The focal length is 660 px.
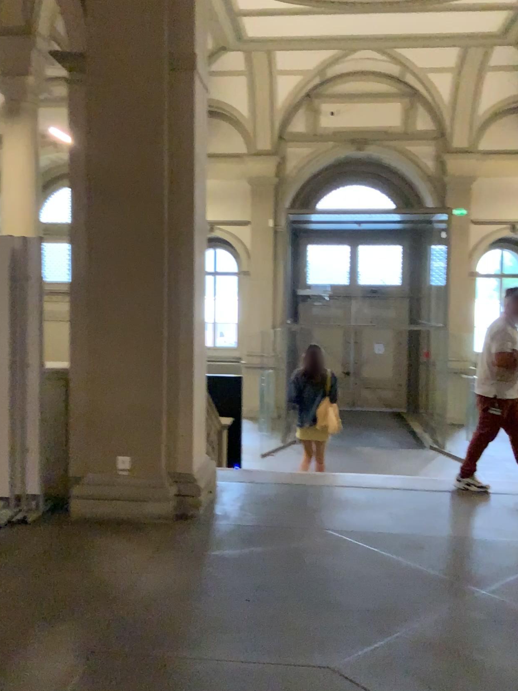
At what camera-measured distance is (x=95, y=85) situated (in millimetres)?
4469

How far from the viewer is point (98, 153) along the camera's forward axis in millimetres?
4496

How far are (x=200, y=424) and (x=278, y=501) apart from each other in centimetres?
81

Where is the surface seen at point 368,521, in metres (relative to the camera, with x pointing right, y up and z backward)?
(0.74, -1.19, -4.54)

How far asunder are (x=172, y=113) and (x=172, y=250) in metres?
0.94

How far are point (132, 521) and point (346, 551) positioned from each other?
146 cm

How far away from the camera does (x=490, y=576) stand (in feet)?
12.1

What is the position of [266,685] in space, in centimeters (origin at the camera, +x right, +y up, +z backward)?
(3, -135, -267)

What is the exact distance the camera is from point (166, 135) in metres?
4.51

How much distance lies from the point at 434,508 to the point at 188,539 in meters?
1.81

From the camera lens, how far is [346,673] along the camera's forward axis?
109 inches

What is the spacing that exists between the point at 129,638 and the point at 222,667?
47cm

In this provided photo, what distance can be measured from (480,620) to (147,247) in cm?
299

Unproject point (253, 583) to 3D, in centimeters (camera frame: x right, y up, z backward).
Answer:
(-3, -126, -357)

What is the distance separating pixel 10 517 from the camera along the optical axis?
14.6ft

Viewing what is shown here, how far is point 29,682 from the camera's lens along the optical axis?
8.71ft

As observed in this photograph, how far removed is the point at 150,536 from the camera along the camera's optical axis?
167 inches

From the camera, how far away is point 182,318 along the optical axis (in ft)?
15.3
